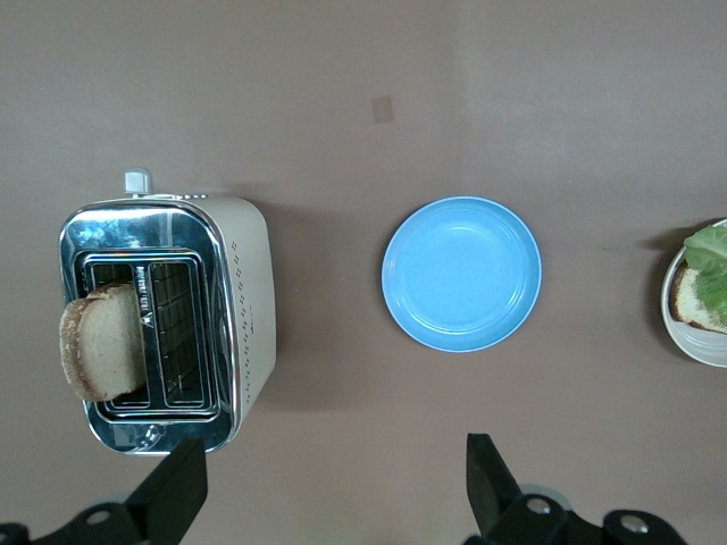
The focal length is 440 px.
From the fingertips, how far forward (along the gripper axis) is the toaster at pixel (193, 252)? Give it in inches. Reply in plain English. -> About 9.0 inches.
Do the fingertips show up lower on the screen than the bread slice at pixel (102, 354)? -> Yes.
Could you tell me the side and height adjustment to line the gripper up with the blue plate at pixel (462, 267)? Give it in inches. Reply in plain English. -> Adjust 5.2 inches right and 1.6 inches up.
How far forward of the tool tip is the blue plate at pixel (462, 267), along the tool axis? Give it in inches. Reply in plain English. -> 15.9 inches from the fingertips.
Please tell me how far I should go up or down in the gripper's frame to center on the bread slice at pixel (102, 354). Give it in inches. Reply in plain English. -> You'd move 0.9 inches down.
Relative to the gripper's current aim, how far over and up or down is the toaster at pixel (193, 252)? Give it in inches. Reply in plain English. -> I'd say 5.6 inches left and 2.5 inches up.
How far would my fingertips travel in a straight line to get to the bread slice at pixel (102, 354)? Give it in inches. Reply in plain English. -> Approximately 12.1 inches.
